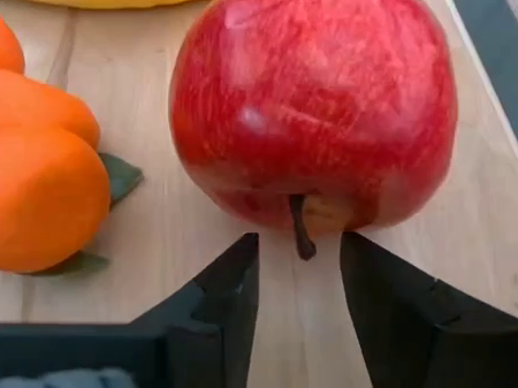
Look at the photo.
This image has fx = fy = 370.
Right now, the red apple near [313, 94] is 0.05 m from the gripper tips.
